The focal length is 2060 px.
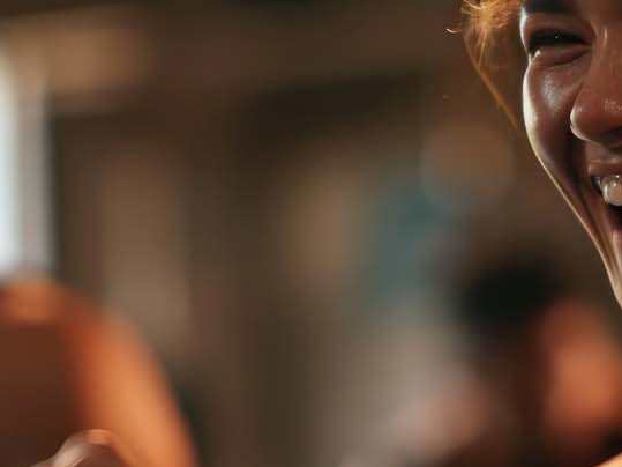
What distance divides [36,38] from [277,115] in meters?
0.91

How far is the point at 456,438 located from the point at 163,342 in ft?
13.2

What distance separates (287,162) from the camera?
7406 millimetres

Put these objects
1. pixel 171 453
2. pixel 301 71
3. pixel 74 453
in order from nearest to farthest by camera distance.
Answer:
pixel 74 453, pixel 171 453, pixel 301 71

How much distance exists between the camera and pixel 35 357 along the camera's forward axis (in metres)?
2.49

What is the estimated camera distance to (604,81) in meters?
0.98

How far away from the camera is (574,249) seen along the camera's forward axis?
671cm

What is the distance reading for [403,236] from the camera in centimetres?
727

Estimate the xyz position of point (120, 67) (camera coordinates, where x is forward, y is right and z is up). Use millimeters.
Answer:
(7174, -660, 573)

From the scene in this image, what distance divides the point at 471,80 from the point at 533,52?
15.3 feet

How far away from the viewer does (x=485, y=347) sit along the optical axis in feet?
10.8

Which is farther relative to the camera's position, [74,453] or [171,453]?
[171,453]

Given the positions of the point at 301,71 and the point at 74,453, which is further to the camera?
the point at 301,71

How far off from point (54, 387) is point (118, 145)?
474 cm

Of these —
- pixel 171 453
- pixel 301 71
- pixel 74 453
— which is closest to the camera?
pixel 74 453

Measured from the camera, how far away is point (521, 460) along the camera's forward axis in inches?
125

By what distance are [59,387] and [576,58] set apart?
1516mm

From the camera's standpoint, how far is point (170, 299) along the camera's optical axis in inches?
285

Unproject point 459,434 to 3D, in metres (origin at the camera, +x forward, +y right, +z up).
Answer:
(3.25, 0.24, -0.32)

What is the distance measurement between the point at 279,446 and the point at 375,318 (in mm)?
605

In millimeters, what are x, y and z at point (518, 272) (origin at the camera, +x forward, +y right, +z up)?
(3386, 343, -64)

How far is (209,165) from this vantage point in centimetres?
730
